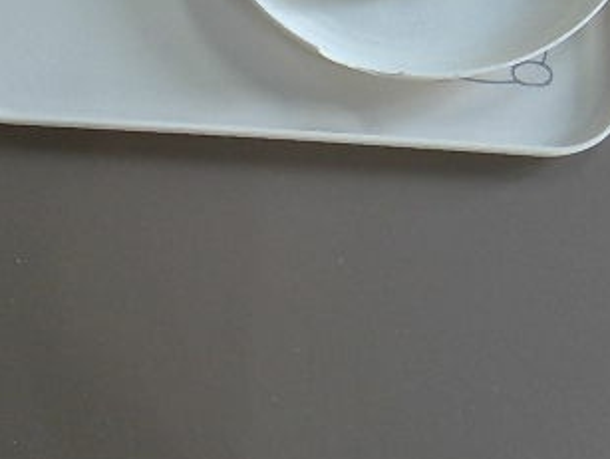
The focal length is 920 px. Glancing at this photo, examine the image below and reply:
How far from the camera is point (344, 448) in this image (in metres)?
0.391

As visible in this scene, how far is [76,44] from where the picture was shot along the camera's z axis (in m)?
0.415

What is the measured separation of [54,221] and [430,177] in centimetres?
16.8

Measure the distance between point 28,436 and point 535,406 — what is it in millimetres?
215

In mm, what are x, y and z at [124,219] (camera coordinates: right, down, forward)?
(-79, -5, 401)

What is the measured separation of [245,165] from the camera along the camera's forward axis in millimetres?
413

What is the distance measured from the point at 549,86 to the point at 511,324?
0.364ft

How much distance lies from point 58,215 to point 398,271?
151 mm

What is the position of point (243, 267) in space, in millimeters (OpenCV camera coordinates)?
(-27, 16, 403)

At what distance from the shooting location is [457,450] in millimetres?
397

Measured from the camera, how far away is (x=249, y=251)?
40.5cm

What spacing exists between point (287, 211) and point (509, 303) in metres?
0.104

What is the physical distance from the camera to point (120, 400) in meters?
0.383

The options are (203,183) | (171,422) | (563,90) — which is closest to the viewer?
(171,422)

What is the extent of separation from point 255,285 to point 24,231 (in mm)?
104

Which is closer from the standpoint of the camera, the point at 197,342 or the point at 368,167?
the point at 197,342

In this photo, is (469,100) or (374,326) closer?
(374,326)

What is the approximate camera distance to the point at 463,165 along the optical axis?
42.6cm

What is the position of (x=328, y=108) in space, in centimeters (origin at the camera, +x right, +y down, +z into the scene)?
(1.0, -5.4, 42.3)

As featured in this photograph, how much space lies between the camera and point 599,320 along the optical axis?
0.418 meters

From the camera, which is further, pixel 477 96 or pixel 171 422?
pixel 477 96

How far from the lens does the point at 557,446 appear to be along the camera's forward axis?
40.3cm

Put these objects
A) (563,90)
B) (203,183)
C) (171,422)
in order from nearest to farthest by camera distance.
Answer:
(171,422)
(203,183)
(563,90)
